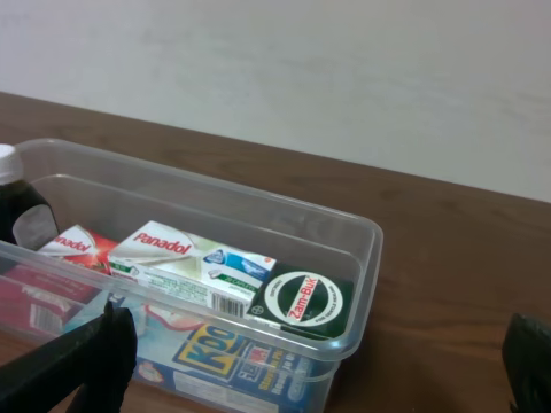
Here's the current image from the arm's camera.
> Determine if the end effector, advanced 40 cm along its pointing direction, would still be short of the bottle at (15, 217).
No
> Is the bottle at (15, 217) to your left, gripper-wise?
Yes
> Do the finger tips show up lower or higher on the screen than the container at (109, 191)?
Lower
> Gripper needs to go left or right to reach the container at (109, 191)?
Left
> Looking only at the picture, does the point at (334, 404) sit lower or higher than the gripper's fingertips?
Lower
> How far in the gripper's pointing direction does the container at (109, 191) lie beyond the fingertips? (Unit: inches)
Approx. 9 in
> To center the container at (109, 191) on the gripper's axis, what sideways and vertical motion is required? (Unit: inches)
Left by 7 in and down by 2 in
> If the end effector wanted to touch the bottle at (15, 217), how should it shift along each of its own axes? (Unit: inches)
Left by 9 in, down by 2 in and forward by 7 in
